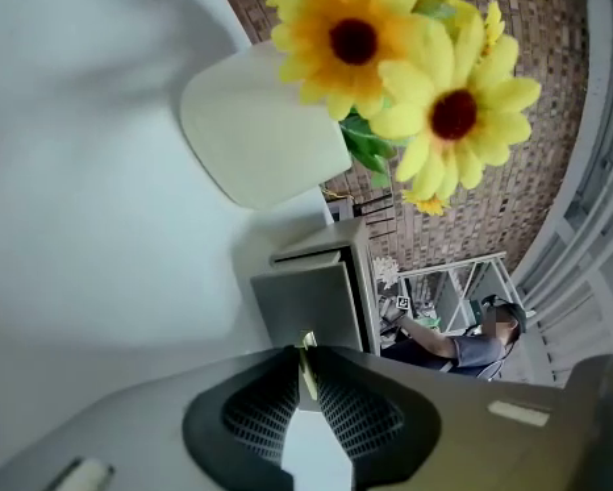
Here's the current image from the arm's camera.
Query: Let me check the distance from the point at (x=184, y=310) to the point at (x=455, y=217). Report lengths in cm. Number only.
Result: 153.4
Query: Under 4 cm from the camera, the point at (x=140, y=163)? Return a boolean.
Result: false
Query: Compute the depth of the point at (x=409, y=287) in camera coordinates. Report lengths in cm. Number only.
Result: 171.4
Query: Tell me how far into the scene the point at (x=242, y=115) sits, measured from the camera. Report lengths in cm. Number only.
Result: 8.0
Query: Estimate how far from the lens the point at (x=455, y=217) is. Report lengths in cm. Number only.
Result: 115.8
Query: The point at (x=288, y=98) vs the point at (x=440, y=232): is the first one nearer the camera? Return a boolean.
Result: true
Query: Tell me the distance between the camera and the point at (x=184, y=310). Report lengths in cm. Number only.
Result: 7.7
